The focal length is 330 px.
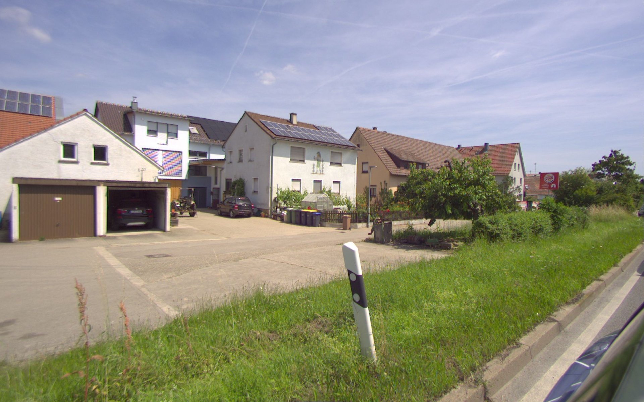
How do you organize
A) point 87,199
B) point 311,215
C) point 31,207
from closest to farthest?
point 31,207 → point 87,199 → point 311,215

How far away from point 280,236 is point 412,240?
659 centimetres

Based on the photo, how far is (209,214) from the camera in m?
29.9

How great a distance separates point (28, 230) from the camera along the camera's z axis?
536 inches

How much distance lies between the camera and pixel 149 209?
17524 mm

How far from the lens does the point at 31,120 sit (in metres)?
28.9

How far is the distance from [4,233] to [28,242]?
398cm

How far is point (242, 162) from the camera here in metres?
31.5

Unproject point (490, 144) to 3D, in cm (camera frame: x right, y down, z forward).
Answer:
(3425, -1003, 6591)

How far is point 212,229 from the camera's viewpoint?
1986 cm

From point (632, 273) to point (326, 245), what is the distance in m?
9.65

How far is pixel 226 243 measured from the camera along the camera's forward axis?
48.1ft

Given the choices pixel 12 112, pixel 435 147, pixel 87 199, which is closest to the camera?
pixel 87 199

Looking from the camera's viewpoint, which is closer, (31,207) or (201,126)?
(31,207)

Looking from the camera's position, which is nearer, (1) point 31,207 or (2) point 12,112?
(1) point 31,207

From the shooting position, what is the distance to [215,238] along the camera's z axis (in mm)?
16522

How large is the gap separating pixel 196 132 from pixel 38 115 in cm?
1360

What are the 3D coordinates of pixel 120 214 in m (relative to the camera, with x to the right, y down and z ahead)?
(-9.80, 0.83, 16.59)

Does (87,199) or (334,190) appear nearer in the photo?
(87,199)

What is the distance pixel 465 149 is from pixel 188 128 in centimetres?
5605

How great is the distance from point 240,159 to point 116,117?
43.1 ft

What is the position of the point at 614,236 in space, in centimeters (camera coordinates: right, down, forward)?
(992, 128, 1113)

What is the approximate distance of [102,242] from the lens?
1359 centimetres
